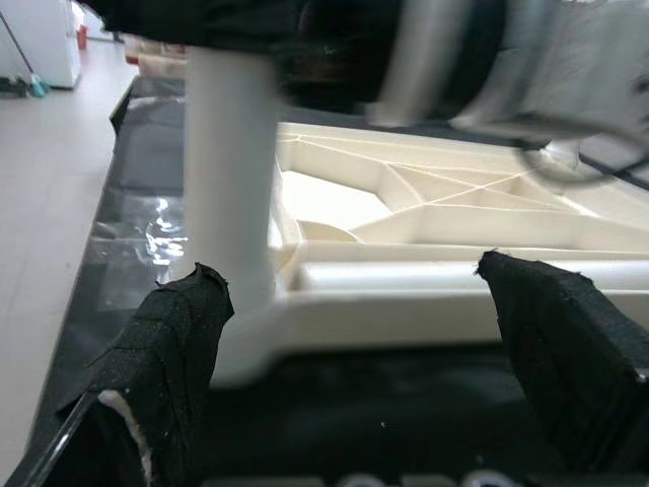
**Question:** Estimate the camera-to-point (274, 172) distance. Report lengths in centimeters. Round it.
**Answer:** 16

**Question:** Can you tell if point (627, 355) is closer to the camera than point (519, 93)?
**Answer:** yes

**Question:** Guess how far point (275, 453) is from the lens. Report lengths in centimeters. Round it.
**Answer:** 18

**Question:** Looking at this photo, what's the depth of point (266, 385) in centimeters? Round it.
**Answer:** 20

